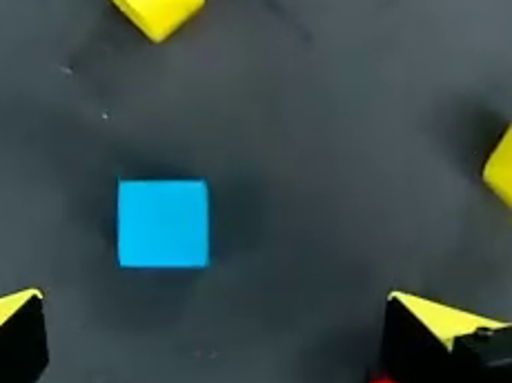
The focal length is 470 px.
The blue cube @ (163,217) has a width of 3.0cm.
